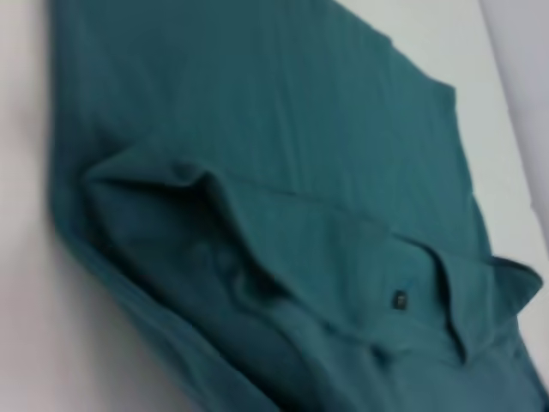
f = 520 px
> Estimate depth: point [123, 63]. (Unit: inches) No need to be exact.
11 in.
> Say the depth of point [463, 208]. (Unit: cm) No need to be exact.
59 cm.
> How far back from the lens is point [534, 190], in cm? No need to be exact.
88 cm.
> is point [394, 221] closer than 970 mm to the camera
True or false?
True.
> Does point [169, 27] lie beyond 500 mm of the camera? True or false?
False.
